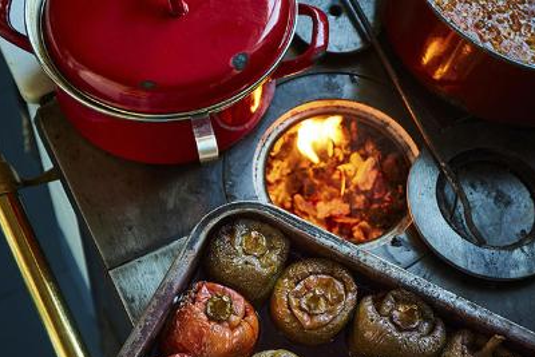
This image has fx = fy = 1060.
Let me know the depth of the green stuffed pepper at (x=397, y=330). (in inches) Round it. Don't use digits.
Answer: thirty-seven inches
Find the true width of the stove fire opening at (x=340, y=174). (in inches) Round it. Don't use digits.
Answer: six inches
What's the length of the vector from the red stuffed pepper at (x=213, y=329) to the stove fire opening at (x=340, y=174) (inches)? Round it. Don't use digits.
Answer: seventeen inches
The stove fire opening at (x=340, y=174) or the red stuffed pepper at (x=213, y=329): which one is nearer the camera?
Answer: the red stuffed pepper
